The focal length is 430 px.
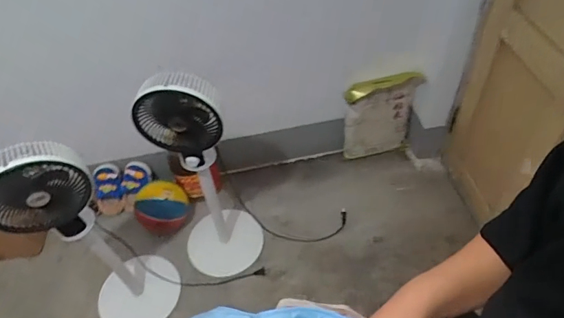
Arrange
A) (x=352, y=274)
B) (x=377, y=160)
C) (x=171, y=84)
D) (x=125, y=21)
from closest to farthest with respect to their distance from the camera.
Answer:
(x=171, y=84) < (x=125, y=21) < (x=352, y=274) < (x=377, y=160)

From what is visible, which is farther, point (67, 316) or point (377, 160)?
point (377, 160)

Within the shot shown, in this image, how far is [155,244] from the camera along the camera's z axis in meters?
1.820

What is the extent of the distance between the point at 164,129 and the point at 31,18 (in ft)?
2.150

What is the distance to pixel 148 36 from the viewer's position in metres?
1.394

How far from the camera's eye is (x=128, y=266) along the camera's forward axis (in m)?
1.530

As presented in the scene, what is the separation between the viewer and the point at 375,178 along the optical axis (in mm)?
1856

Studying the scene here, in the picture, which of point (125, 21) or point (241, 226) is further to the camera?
point (241, 226)

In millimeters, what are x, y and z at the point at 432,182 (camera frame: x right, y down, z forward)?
(642, 98, 1813)

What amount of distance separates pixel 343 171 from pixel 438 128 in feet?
1.459

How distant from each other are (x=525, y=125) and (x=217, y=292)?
1.159m

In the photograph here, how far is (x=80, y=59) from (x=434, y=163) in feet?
4.884

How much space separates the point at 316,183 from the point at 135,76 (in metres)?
0.846

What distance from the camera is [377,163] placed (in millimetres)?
1920

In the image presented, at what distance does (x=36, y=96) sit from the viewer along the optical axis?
165.2cm

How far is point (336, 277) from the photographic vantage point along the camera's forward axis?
1576 mm

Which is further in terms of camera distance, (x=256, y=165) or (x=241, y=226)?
(x=256, y=165)

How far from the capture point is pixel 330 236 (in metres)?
1.672

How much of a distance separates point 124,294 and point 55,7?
961mm

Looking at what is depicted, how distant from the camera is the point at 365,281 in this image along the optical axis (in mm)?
1559

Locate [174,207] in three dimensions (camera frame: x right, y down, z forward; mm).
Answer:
(-411, 185, 1627)

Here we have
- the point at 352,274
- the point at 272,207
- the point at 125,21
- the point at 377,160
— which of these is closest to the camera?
the point at 125,21

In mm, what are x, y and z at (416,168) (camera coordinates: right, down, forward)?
(593, 44, 1878)
